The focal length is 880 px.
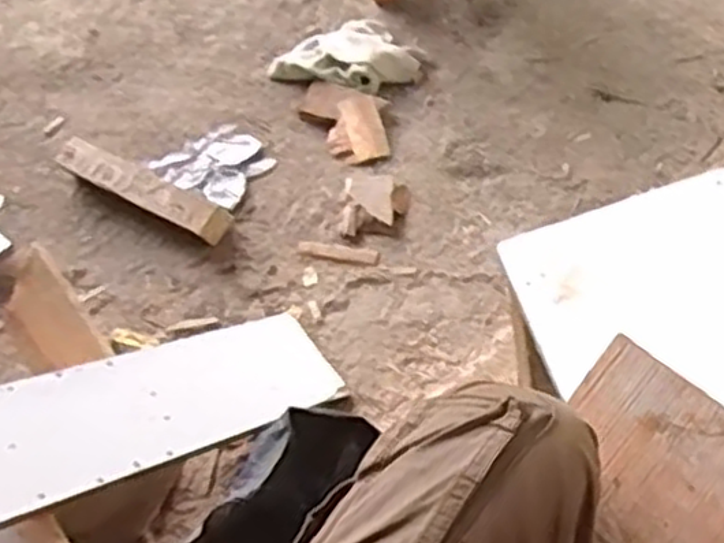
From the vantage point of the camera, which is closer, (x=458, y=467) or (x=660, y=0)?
(x=458, y=467)

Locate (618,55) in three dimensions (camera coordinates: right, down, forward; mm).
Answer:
(366, -311, 1206)

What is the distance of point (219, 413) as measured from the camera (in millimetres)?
908

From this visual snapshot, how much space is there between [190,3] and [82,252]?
457mm

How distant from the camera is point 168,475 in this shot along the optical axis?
873mm

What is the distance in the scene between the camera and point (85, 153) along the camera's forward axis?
119.1 cm

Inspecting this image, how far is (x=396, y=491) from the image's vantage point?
1.617ft

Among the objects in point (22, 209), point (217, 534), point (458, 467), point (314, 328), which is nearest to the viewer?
point (458, 467)

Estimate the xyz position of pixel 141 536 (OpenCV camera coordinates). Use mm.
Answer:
(-207, 261, 941)

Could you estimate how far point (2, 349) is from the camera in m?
1.096

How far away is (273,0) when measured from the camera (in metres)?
1.398

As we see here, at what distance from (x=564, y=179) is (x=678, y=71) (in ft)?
0.822

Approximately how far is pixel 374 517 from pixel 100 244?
2.569ft

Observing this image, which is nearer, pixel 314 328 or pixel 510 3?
pixel 314 328

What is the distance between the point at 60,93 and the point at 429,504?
41.44 inches

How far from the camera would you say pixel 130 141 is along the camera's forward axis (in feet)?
4.188

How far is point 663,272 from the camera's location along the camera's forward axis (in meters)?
0.683

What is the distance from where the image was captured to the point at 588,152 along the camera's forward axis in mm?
1126

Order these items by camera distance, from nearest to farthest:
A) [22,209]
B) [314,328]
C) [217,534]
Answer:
[217,534]
[314,328]
[22,209]

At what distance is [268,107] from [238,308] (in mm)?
319

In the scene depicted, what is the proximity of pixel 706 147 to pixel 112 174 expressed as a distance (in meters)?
0.753

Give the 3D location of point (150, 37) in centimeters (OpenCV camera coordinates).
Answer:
(-29.6, -34.4, 137.9)

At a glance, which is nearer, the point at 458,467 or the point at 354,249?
the point at 458,467
